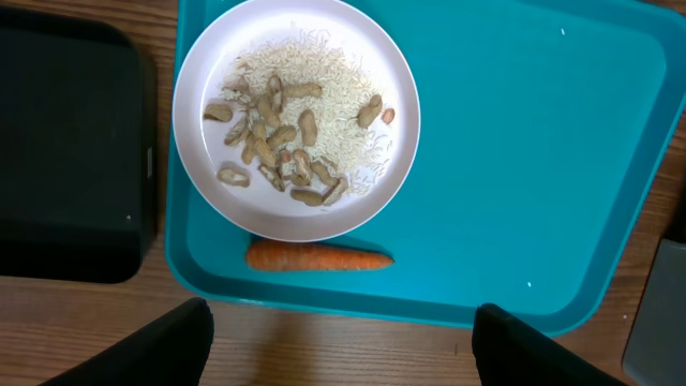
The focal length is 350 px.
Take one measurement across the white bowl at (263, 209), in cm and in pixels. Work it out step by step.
Physical size ≈ 18.5 cm
Opposite edges: (173, 120), (419, 120)
Size in the image = 419 − 173 = 246 px
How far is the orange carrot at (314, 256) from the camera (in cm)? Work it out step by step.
Physical size ≈ 12.2 cm
Opposite edges: (245, 256), (386, 256)
Size in the image = 386 − 245 = 141 px
Depth = focal length × physical size ÷ size in the image = 350 × 12.2 ÷ 141 = 30.3 cm
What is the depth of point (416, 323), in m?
0.35
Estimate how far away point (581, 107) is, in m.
0.30
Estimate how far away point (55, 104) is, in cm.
26.1
